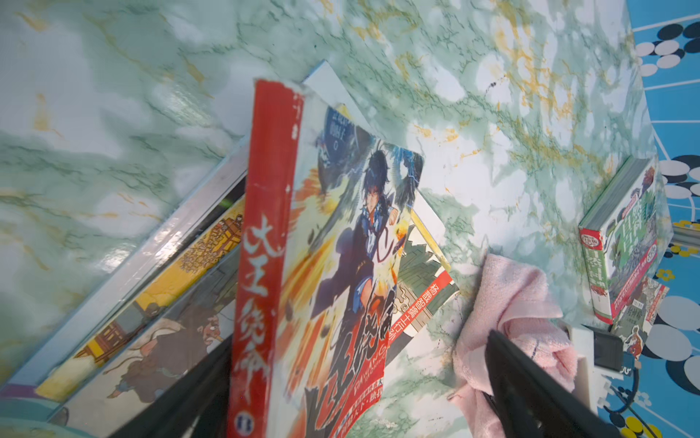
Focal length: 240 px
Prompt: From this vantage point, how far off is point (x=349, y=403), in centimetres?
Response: Estimated at 13.7 centimetres.

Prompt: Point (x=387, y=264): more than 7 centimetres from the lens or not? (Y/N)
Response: Y

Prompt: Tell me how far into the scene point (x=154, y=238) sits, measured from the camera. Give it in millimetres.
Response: Approximately 147 millimetres.

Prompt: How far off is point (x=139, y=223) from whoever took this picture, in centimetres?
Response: Maybe 14.4 centimetres.

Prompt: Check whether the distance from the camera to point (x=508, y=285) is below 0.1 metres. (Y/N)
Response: N

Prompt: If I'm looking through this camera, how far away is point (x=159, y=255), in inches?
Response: 5.9 inches, roughly.

